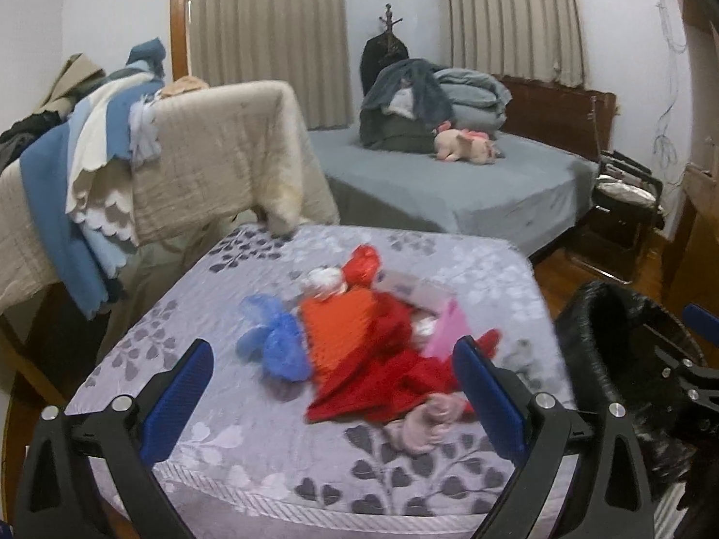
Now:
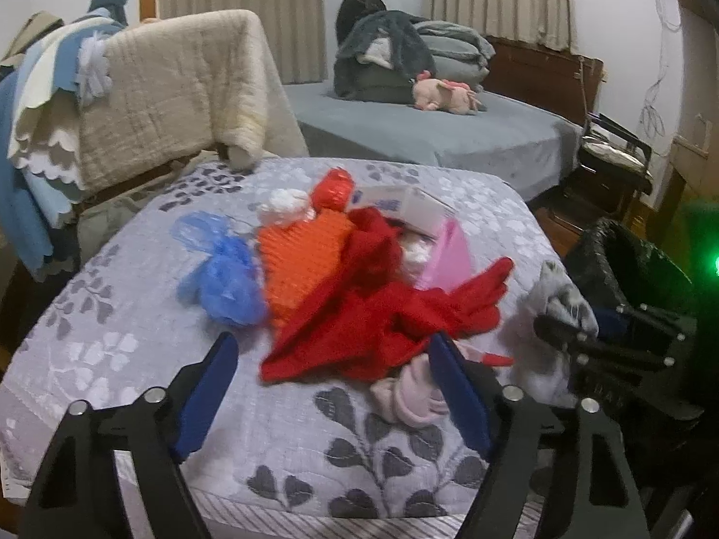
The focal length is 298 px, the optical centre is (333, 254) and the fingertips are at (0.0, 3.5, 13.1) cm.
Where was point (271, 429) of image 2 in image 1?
[314, 453]
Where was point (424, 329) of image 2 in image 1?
[424, 388]
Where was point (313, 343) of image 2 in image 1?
[345, 394]
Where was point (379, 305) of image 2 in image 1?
[393, 369]
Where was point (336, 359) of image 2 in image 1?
[362, 406]
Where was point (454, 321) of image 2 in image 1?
[448, 380]
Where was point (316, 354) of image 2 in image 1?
[348, 402]
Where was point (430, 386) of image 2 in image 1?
[425, 426]
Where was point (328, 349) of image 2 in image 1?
[356, 399]
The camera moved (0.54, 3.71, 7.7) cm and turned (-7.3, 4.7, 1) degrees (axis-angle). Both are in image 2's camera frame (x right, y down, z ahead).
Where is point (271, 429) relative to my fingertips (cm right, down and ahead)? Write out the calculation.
In image 1: (314, 453)
Lens distortion: too large to triangulate
Depth by eye ~ 15.6 cm
Right of the camera ~ -3.7 cm
Down from the camera ~ 10.7 cm
From the fingertips = (right, down, depth) - fingertips = (-3.7, 10.7, 15.6) - (0.0, 3.5, 13.1) = (-3.7, 7.2, 2.5) cm
Would the fingertips close on that exact spot? no
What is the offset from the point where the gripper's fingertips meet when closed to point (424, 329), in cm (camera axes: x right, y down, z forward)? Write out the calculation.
In image 1: (424, 388)
Lens distortion: too large to triangulate
Depth by eye ~ 16.9 cm
Right of the camera ~ 5.5 cm
Down from the camera ~ 4.5 cm
From the fingertips = (right, down, depth) - fingertips = (5.5, 4.5, 16.9) - (0.0, 3.5, 13.1) = (5.5, 1.0, 3.8) cm
Would the fingertips close on that exact spot? no
